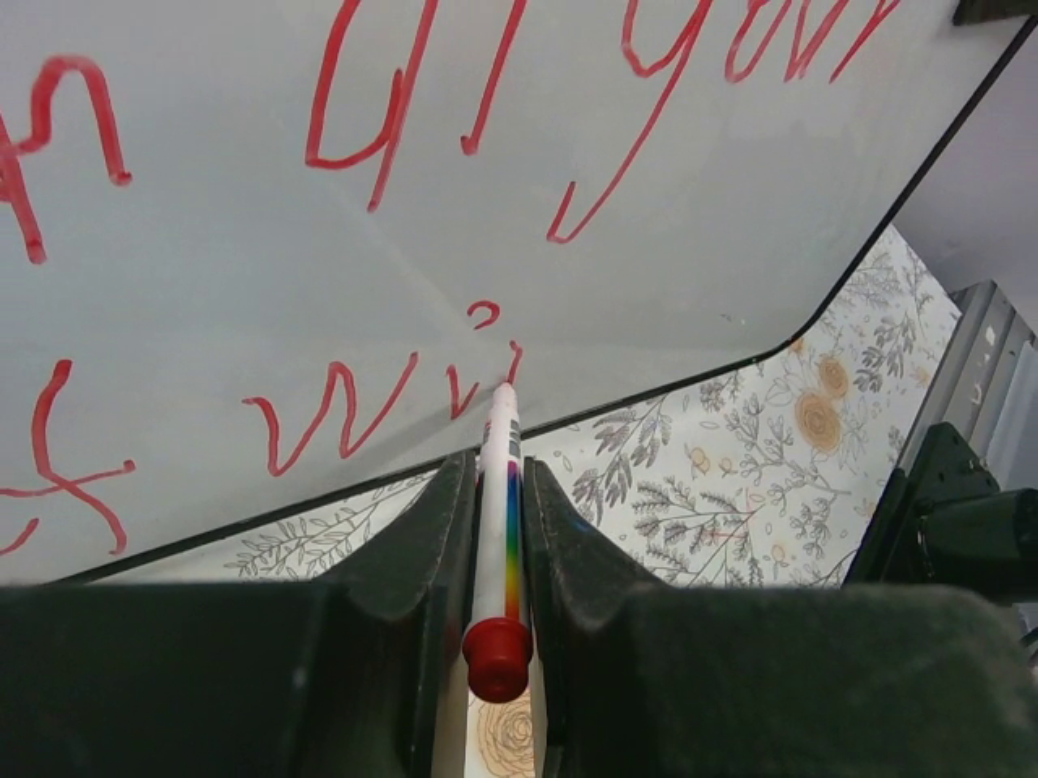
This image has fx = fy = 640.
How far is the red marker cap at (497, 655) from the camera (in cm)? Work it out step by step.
Real size ≈ 1.1 cm
Edges: (497, 618), (497, 702)
Size in pixels = 702 − 618 = 84 px
Depth = focal length × real size / size in pixels = 640 × 1.1 / 84 = 8.4 cm
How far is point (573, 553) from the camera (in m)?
0.088
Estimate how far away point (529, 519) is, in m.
0.104
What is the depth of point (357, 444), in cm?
20.0
